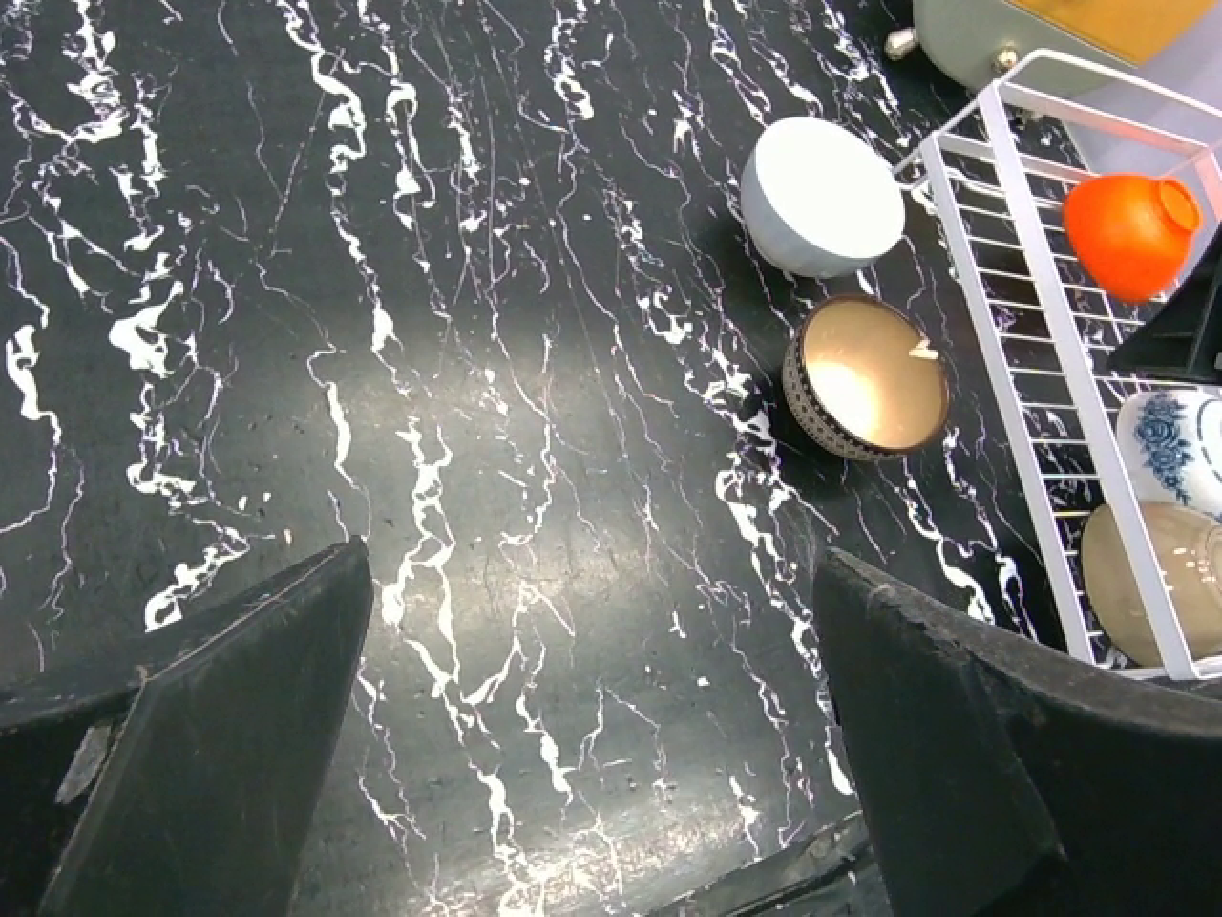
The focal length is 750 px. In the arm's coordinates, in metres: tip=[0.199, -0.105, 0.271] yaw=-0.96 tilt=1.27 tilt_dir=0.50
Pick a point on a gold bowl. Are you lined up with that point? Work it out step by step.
Gold bowl: at (863, 377)
Spot straight below the gripper: (421, 682)
Gap right in the image: about 0.274 m
Gap up in the image: about 0.210 m
Image right, in the arm's axes = (cos(yaw), sin(yaw)) = (cos(-0.96), sin(-0.96)) = (0.574, -0.819)
Image up, in the arm's axes = (-sin(yaw), cos(yaw)) = (0.819, 0.574)
Move = gap right * image right + gap up * image up = 0.274 * (0.574, -0.819) + 0.210 * (0.819, 0.574) = (0.329, -0.104) m
Goal = tip + move = (0.199, -0.105) + (0.329, -0.104) = (0.528, -0.209) m
Distance to move = sqrt(0.329^2 + (-0.104)^2) = 0.345 m
Lined up (within 0.02 m)? 0.345 >= 0.02, so no
